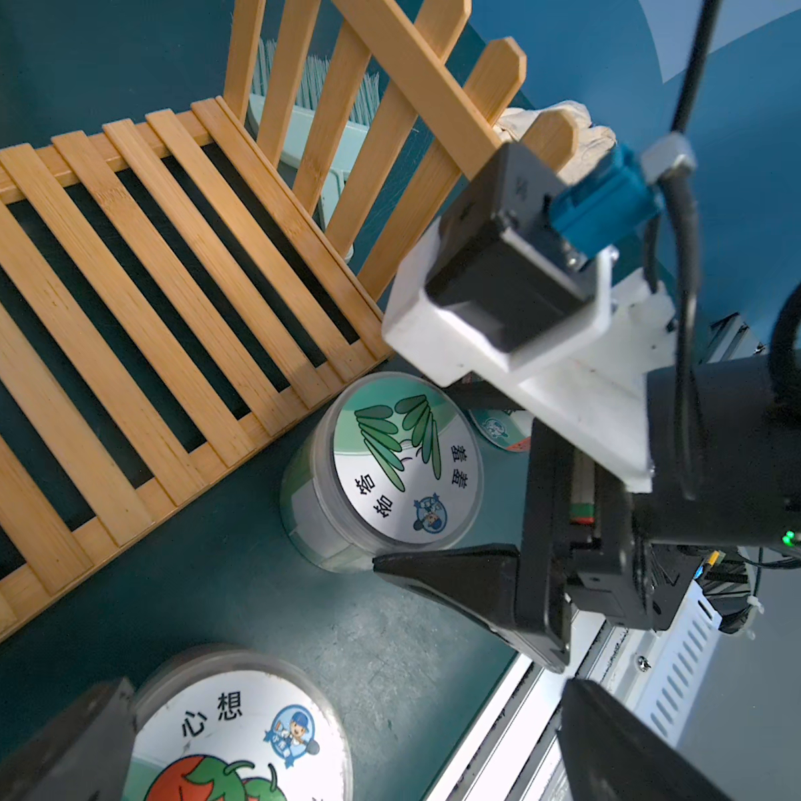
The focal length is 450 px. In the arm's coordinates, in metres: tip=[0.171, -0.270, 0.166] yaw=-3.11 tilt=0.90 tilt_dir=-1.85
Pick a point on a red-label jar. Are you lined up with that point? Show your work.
Red-label jar: pixel (242, 735)
Where the gripper would land if lowered straight down: (270, 665)
Offset right in the image ≈ -0.008 m
Offset up in the image ≈ -0.020 m
Image right, in the arm's axes = (cos(yaw), sin(yaw)) = (cos(-3.11), sin(-3.11)) = (-1.000, -0.032)
Image up, in the arm's axes = (-sin(yaw), cos(yaw)) = (0.032, -1.000)
Move = offset right × image right + offset up × image up = -0.008 × (-1.000, -0.032) + (-0.020) × (0.032, -1.000) = (0.007, 0.020) m
Target = tip + move = (0.171, -0.270) + (0.007, 0.020) = (0.178, -0.250) m
Length of the move = √(0.007² + 0.020²) = 0.021 m
Lined up (within 0.02 m)? 0.021 ≥ 0.02, so no
